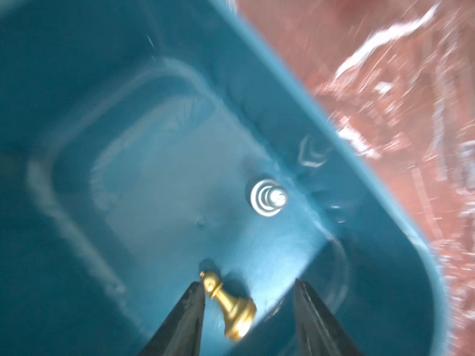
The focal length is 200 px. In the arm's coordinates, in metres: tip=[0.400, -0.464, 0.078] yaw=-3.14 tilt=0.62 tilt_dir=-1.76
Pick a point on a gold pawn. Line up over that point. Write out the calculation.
Gold pawn: pixel (238, 309)
Where the gripper would land: (239, 261)
Gap right in the image ≈ -0.001 m
Gap up in the image ≈ -0.028 m
Image right, in the arm's axes = (cos(yaw), sin(yaw)) = (cos(-3.14), sin(-3.14)) = (-1.000, -0.002)
Image up, in the arm's axes = (-sin(yaw), cos(yaw)) = (0.002, -1.000)
Move = gap right × image right + gap up × image up = -0.001 × (-1.000, -0.002) + (-0.028) × (0.002, -1.000) = (0.001, 0.028) m
Target = tip + move = (0.400, -0.464) + (0.001, 0.028) = (0.401, -0.436) m
Distance to move = √(0.001² + 0.028²) = 0.028 m
Lined up to begin with (within 0.02 m)? 0.028 ≥ 0.02, so no
